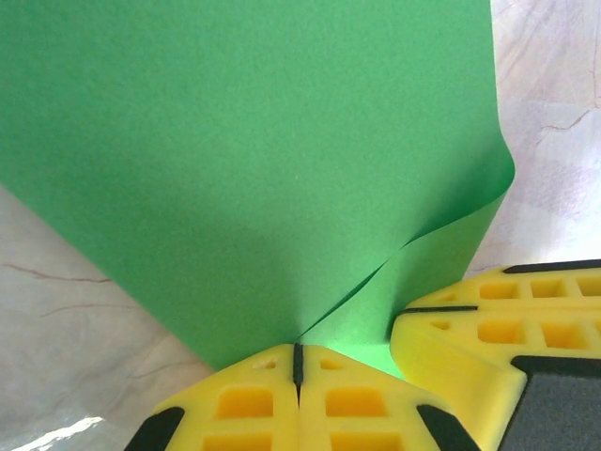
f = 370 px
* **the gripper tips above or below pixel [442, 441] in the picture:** Above
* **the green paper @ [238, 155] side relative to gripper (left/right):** Left
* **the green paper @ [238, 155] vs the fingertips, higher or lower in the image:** Higher
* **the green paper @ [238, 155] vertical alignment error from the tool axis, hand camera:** Up by 5 cm
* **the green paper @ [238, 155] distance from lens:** 7 cm
